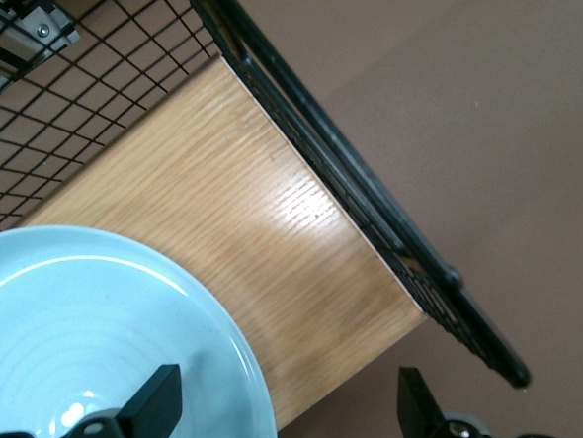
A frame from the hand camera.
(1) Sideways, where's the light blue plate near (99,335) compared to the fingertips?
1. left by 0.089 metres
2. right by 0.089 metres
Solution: 1.
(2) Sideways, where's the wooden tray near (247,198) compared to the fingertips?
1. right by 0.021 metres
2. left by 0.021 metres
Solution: 2.
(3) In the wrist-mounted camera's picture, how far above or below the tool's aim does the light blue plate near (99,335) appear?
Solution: Up by 0.015 metres
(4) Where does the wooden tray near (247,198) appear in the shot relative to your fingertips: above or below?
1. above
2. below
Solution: 1.
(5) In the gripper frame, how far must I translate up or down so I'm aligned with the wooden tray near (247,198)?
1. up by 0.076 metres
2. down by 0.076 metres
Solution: 1.
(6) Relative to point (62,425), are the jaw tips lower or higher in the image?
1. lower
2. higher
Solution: 2.
